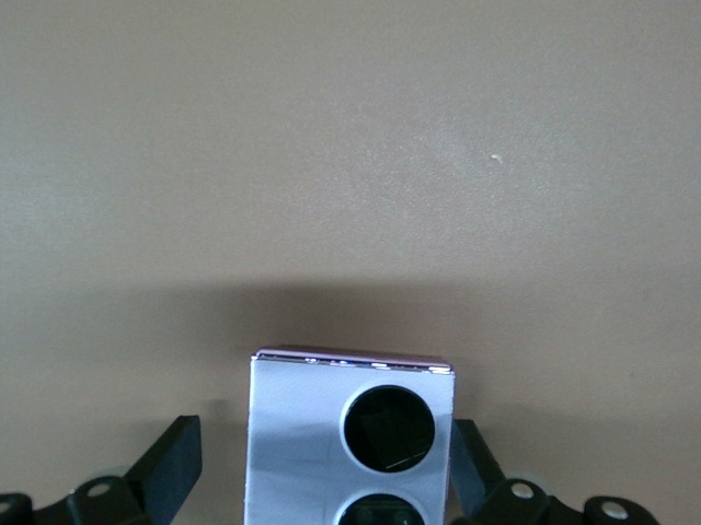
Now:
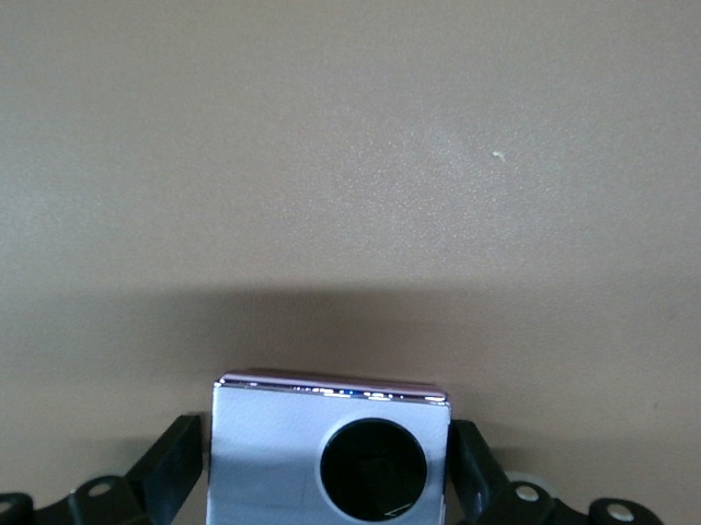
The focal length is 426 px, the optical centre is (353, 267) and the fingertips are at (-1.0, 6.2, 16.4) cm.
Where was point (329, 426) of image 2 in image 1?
[351, 393]
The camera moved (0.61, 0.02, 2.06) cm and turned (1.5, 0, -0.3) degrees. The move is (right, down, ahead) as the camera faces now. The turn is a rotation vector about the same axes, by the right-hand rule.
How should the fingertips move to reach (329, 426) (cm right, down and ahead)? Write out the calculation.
Match in image 1: (351, 393)
Lens distortion: small
Corrected for the turn = (351, 393) rotated by (-1.5, 0, 0.3) degrees = (350, 405)
Disparity in x = 350 - 329 = 21 px
Pixels from centre = 350 - 353 = -3 px
Depth = (focal length * move right - pixels from centre * move ahead) / disparity = (426 * 0.61 - (-3) * 2.06) / 21 = (259.86 - (-6.18)) / 21 = 266.04 / 21 = 12.7 cm
Right of the camera = (x - centre x) * depth / focal length = (329 - 353) * 12.7 / 426 = -0.7 cm
Down from the camera = (y - centre y) * depth / focal length = (426 - 267) * 12.7 / 426 = 4.7 cm
Offset = (right, down, depth) - fingertips = (-0.7, 4.7, 12.7) - (-1.0, 6.2, 16.4) = (0.3, -1.5, -3.7) cm
Is that point where the fingertips would close? maybe
